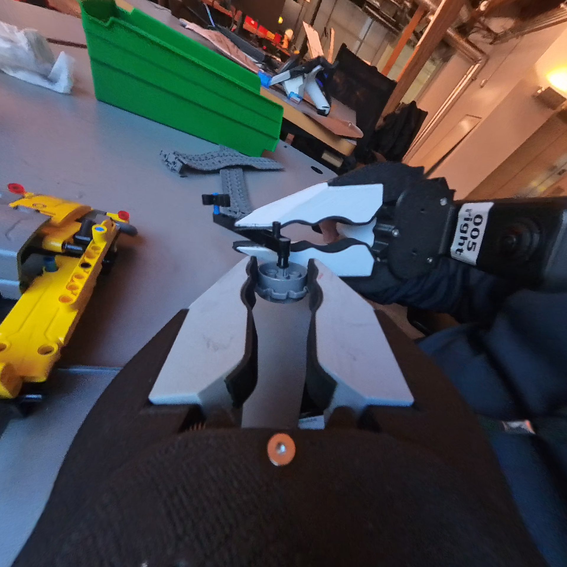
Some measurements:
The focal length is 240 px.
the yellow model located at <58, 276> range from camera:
13.4 centimeters.
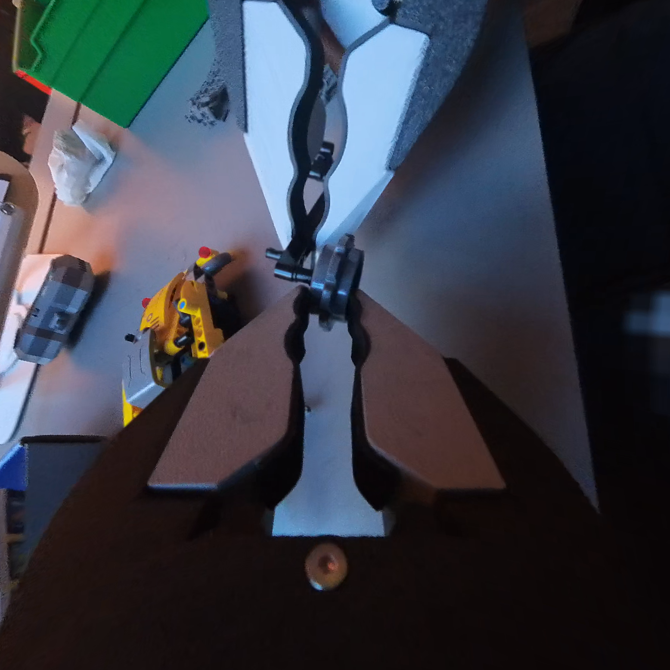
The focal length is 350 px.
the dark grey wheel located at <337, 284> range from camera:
12.6 centimeters.
